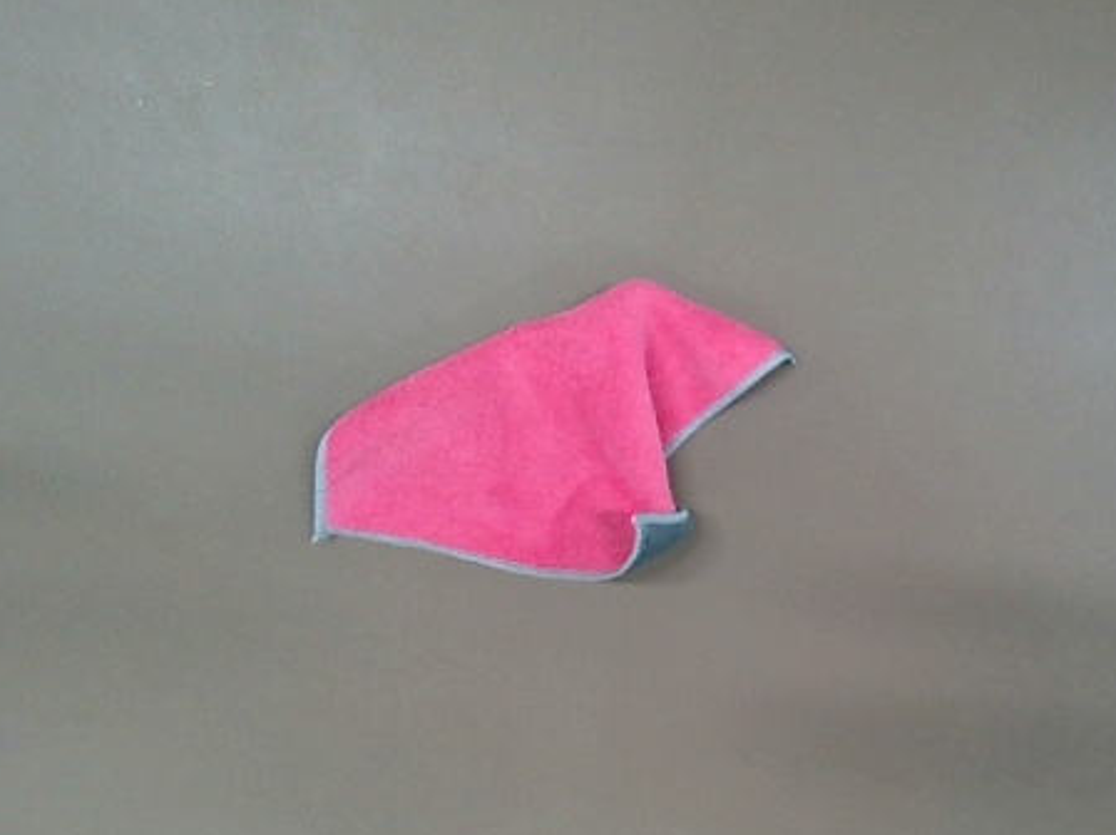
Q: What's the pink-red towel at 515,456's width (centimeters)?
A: ~15.2 centimeters
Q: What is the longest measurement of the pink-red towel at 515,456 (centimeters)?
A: ~26.6 centimeters
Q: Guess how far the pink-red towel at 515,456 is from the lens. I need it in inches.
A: ~21.9 inches
